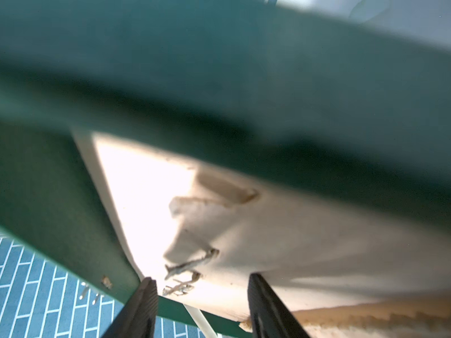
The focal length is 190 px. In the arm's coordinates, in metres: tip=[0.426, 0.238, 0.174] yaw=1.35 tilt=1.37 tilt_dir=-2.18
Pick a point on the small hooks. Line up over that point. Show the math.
Small hooks: at (190, 263)
Going straight down, the gripper lands at: (229, 279)
Error right in the picture ≈ -0.002 m
Error up in the picture ≈ 0.009 m
Picture right, in the arm's axes = (cos(yaw), sin(yaw)) = (cos(1.35), sin(1.35)) = (0.219, 0.976)
Picture up, in the arm's axes = (-sin(yaw), cos(yaw)) = (-0.976, 0.219)
Move = error right × picture right + error up × picture up = -0.002 × (0.219, 0.976) + 0.009 × (-0.976, 0.219) = (-0.009, 0.000) m
New position = tip + move = (0.426, 0.238) + (-0.009, 0.000) = (0.417, 0.238) m
Length of the move = √((-0.009)² + 0.000²) = 0.009 m
Lined up before moving (within 0.02 m)? 0.009 < 0.02, so yes
